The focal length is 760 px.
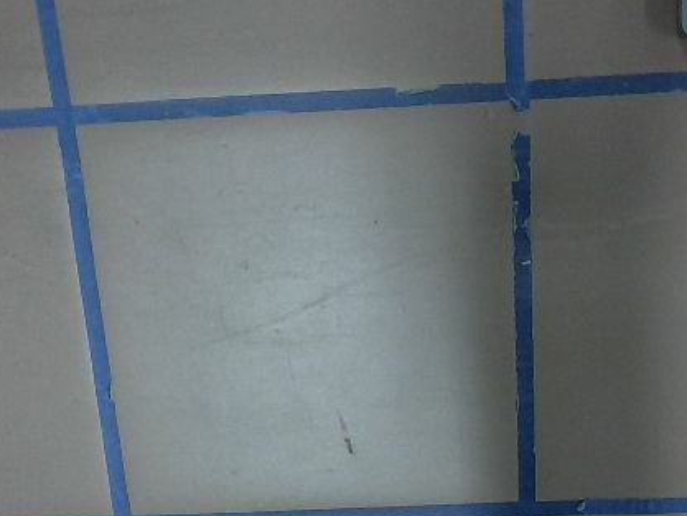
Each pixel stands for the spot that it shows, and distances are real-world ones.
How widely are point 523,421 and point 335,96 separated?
0.685 ft

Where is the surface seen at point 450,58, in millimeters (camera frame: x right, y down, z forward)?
(55, -103, 396)

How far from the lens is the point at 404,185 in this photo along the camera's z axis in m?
0.411

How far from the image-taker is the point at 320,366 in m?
0.436

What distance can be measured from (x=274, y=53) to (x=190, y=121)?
57mm

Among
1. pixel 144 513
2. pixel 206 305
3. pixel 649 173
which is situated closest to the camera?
pixel 649 173

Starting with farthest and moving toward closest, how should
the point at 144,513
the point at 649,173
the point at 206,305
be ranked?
the point at 144,513
the point at 206,305
the point at 649,173

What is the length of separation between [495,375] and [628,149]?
0.469 feet

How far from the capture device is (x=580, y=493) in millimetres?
432

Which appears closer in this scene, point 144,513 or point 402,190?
point 402,190

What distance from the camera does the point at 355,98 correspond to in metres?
0.406

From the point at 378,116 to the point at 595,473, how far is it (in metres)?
0.239

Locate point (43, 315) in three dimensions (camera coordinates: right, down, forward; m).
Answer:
(-0.168, 0.033, 0.448)

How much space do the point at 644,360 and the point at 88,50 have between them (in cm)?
34.3

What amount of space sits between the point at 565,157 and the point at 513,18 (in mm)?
76

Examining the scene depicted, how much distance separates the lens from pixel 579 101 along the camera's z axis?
392 millimetres

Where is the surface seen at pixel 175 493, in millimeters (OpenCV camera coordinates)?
(-100, 141, 461)

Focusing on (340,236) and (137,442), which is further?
(137,442)

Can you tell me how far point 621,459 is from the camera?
16.75 inches

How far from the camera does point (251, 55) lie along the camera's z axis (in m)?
0.407

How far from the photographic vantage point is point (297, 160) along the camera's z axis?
415mm

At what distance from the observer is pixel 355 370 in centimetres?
43.4
